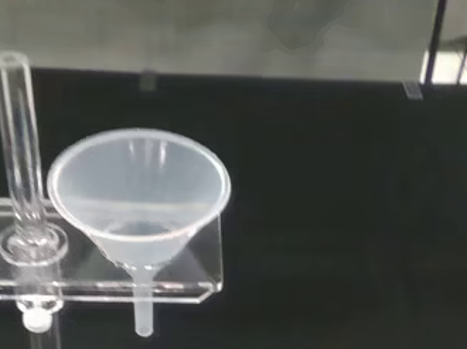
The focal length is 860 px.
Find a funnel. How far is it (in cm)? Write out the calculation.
Location: (140, 190)
Endpoints: (99, 248), (224, 166)
Size in the image = sqrt((224 - 99)^2 + (248 - 166)^2) = 149 px
Physical size: about 7.9 cm
Depth = focal length * physical size / size in the image = 860 * 7.9 / 149 = 45.6 cm
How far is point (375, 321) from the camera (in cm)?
70.7
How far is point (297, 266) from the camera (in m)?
0.755
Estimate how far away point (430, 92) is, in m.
1.026
